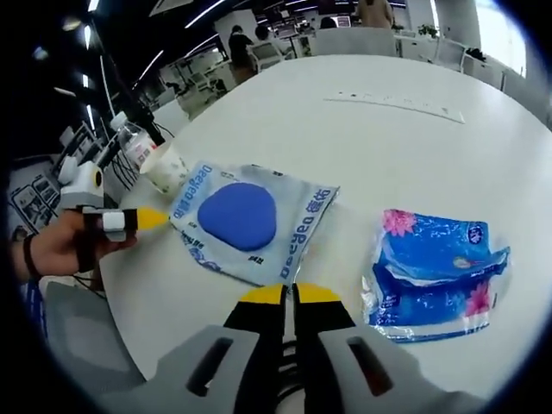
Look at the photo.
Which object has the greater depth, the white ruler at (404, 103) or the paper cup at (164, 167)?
white ruler
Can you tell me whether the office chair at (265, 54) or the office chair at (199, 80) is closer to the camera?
office chair at (265, 54)
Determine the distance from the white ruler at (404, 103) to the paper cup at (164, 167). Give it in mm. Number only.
417
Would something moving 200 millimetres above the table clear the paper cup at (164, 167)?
yes
